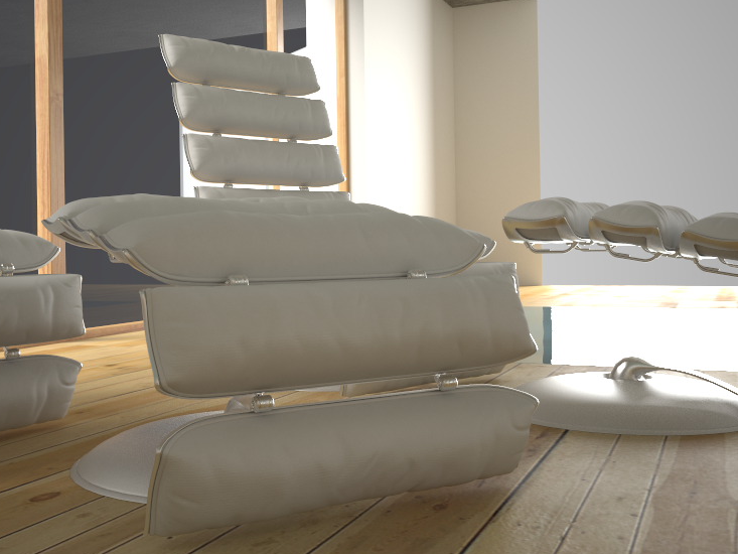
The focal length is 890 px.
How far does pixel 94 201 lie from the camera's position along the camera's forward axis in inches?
54.5

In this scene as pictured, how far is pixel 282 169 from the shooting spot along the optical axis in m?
2.60

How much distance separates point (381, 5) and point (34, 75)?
344 centimetres

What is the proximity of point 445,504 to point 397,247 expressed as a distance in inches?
14.1

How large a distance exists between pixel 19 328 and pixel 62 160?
1961 mm

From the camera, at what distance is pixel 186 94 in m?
2.46

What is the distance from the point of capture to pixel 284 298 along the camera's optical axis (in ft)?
3.50

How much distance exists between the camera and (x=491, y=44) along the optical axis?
7727 millimetres

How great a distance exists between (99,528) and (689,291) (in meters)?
5.89

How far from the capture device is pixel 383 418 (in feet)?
3.78

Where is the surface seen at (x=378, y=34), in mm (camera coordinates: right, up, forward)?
(63, 1683, 6153)

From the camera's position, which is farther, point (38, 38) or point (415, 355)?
point (38, 38)

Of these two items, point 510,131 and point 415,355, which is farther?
point 510,131

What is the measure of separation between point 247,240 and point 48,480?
1.67ft

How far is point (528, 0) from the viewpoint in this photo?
7599 mm

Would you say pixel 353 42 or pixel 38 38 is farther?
pixel 353 42

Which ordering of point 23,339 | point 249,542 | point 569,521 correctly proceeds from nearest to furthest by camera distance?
point 249,542, point 569,521, point 23,339

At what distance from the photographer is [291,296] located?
42.3 inches

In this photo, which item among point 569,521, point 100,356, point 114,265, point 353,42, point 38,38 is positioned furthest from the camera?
point 353,42

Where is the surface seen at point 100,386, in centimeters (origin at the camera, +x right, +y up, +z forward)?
(-69, -28, 226)

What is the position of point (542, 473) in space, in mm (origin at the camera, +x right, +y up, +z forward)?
(258, -294, 1364)

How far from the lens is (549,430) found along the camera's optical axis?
168 cm

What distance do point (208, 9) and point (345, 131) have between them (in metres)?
1.73
